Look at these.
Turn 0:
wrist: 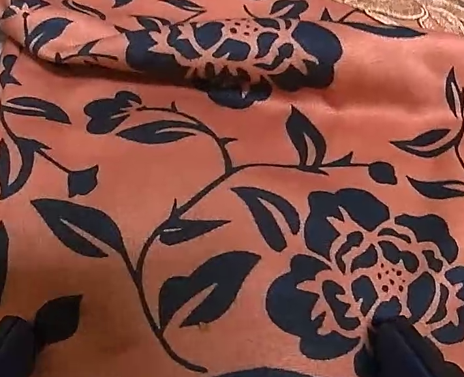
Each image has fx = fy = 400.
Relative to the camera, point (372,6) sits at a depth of 211 mm.
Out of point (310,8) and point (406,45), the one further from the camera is point (310,8).
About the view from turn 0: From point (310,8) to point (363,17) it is 31 mm.
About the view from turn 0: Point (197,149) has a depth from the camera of 135 mm.
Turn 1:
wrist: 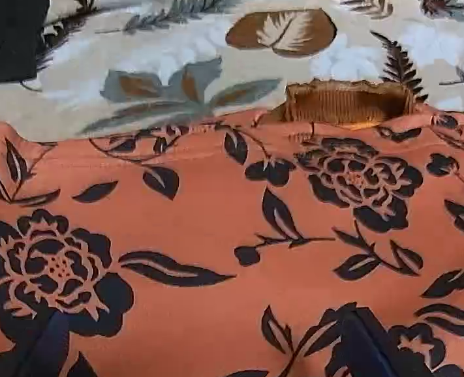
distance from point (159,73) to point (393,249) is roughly 265 mm
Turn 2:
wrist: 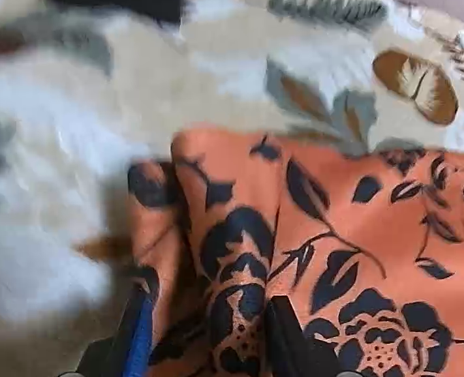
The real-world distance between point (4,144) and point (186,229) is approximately 89 mm.
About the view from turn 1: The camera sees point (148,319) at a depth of 152 mm.
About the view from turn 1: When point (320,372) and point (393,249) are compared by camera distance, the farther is point (393,249).
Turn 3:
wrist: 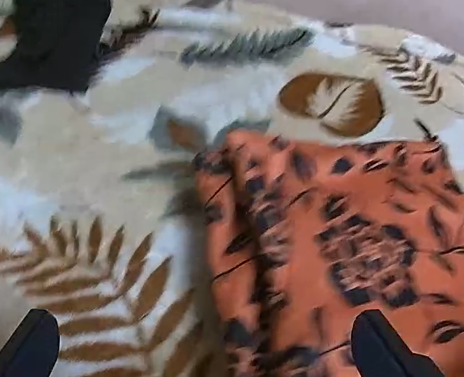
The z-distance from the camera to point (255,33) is 491 mm.
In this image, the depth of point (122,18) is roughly 455 mm.
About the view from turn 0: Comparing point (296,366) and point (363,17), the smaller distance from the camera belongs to point (296,366).
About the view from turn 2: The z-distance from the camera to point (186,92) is 263 mm.
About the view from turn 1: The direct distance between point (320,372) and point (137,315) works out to 76 mm.
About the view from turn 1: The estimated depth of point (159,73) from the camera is 358 mm.
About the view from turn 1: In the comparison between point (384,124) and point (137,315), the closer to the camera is point (137,315).
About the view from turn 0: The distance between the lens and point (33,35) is 158 mm.
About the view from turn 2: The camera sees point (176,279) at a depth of 131 mm.
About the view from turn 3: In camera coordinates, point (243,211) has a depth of 242 mm.
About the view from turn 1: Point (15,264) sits 163 mm from the camera.
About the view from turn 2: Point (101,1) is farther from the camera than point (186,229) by 141 mm.
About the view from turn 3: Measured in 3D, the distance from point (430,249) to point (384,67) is 361 mm.
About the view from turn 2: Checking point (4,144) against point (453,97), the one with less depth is point (4,144).
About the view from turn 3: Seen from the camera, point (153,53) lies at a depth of 447 mm.
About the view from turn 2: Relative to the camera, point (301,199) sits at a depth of 156 mm.
